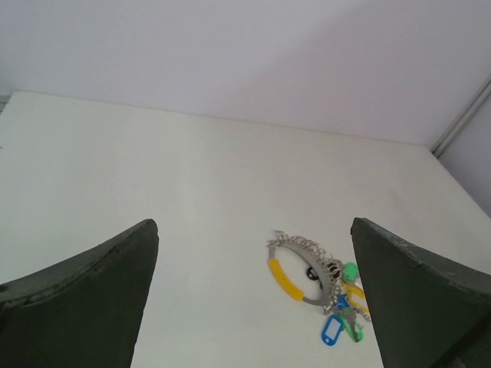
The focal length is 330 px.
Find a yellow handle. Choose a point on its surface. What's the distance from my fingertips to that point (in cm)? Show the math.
Where the fingertips would meet: at (254, 225), depth ≈ 14.9 cm
Yellow handle: at (291, 290), depth ≈ 50.4 cm
Forward = object depth − fingertip depth = 50.4 − 14.9 = 35.5 cm
Right of the fingertips ≈ 5.1 cm
Down from the fingertips ≈ 14.1 cm
Straight-line distance = √(forward² + right² + down²) = √(35.5² + 5.1² + 14.1²) = 38.5 cm
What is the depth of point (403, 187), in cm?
82.5
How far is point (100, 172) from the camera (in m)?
0.560
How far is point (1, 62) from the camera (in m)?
0.606
